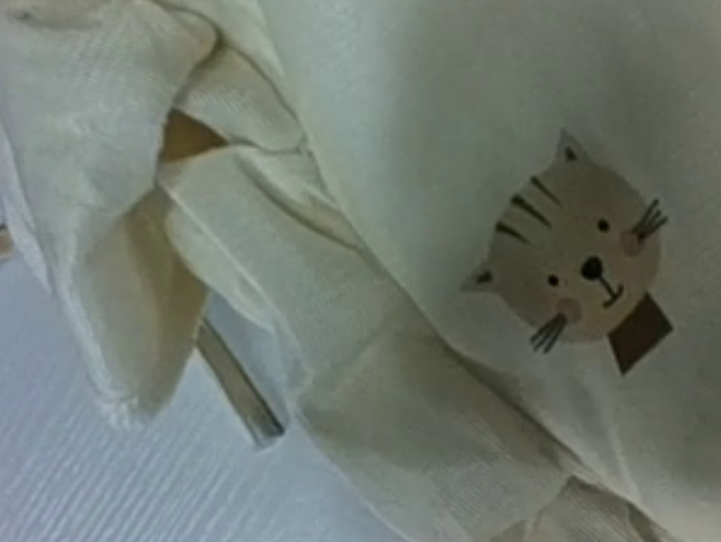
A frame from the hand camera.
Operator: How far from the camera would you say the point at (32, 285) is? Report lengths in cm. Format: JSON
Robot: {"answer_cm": 26.7}
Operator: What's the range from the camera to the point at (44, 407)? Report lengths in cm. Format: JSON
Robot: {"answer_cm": 26.1}
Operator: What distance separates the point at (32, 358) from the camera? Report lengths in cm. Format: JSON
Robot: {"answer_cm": 26.4}
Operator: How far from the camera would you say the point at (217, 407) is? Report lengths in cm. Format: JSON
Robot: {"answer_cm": 25.4}
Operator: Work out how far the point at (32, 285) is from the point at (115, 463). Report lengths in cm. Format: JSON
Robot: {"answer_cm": 6.6}
